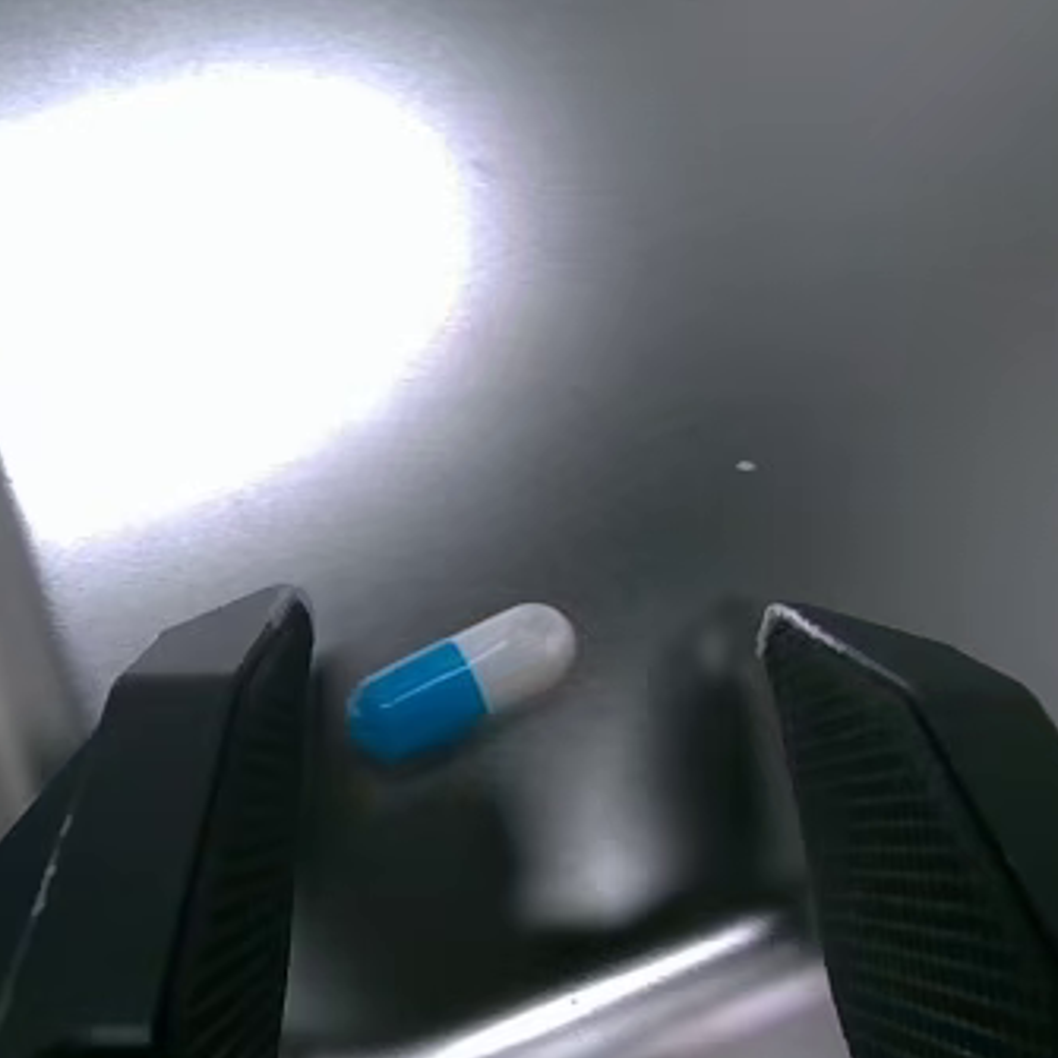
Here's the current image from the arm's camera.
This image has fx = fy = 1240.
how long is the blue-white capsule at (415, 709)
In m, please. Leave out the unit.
0.023

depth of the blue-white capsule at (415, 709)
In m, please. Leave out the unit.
0.110

